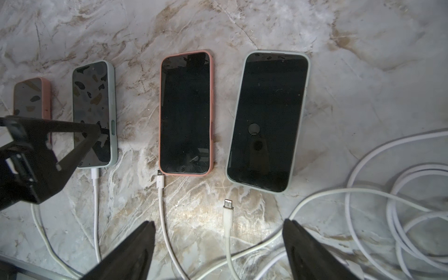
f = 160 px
Prompt: Sideways distance, fingertips to the pink-cased phone at [201, 50]? Answer in a sentence.
Response: Measured sideways from the fingers, the position of the pink-cased phone at [201, 50] is 2.6 cm left.

Prompt: How far away along the pointing direction is the pink-cased phone at [201, 50] from the gripper fingertips? Answer in a sentence.
Response: The gripper's remaining advance to be level with the pink-cased phone at [201, 50] is 16.3 cm.

Prompt: How far up or down in the gripper frame must the TCP shift to be aligned with the pink-cased phone at [201, 50]? Answer in a sentence.
Response: To line the gripper up with the pink-cased phone at [201, 50] in its own frame, it must move 9.2 cm up.

